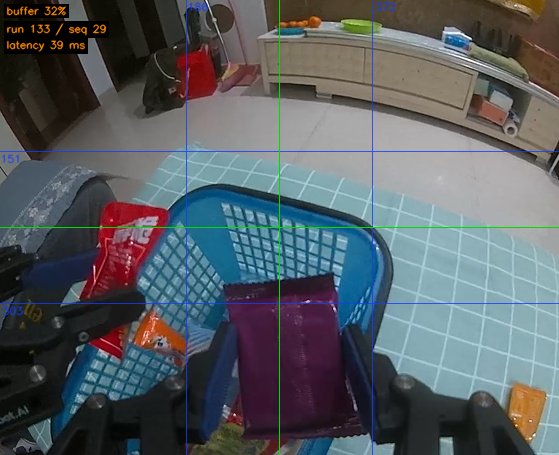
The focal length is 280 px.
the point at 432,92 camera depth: 108.1 cm
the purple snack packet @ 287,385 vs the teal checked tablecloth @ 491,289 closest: The purple snack packet
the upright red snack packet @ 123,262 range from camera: 12.9 cm
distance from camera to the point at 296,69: 129.9 cm
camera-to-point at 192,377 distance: 7.4 cm
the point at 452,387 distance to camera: 19.9 cm
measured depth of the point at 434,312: 25.1 cm
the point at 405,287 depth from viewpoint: 27.3 cm
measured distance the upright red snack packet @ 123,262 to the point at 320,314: 10.3 cm
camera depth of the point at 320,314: 11.4 cm
